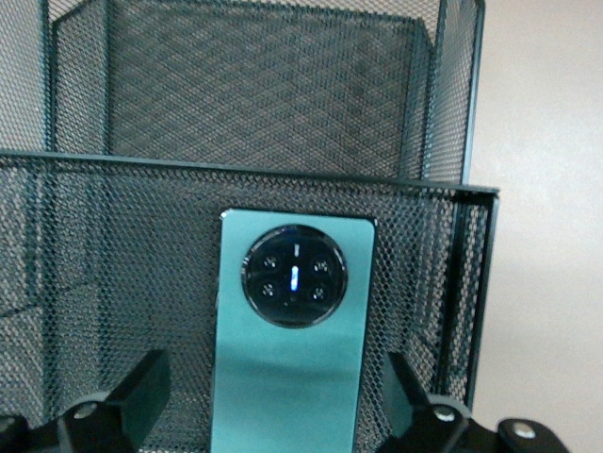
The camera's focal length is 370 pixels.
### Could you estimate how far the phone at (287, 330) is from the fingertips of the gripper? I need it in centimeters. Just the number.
1.4

